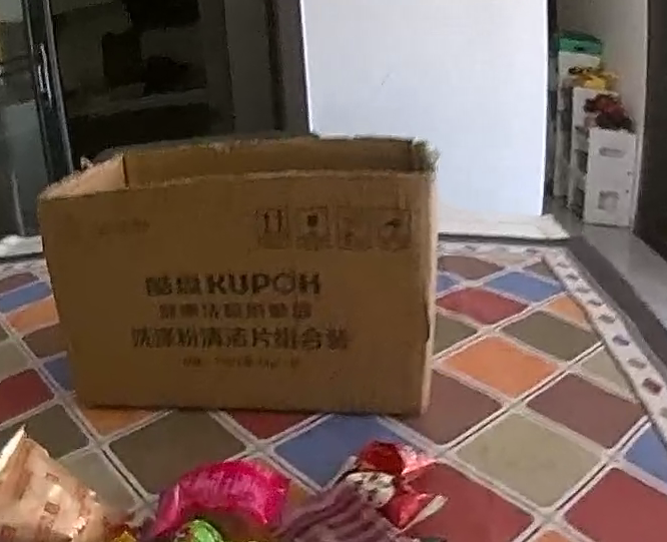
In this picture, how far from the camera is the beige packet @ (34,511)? The estimated depth of the beige packet @ (34,511) from the camera is 23.9 centimeters.
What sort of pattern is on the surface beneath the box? Multicoloured diamond-shaped tiles
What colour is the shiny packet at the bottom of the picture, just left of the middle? The packet is bright pink.
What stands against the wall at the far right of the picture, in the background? It is a stack of white plastic storage units or crates with colourful things on them.
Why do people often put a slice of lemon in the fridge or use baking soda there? They do it to help reduce unpleasant smells.
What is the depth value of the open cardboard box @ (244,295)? The open cardboard box @ (244,295) is at a depth of 34.7 centimeters.
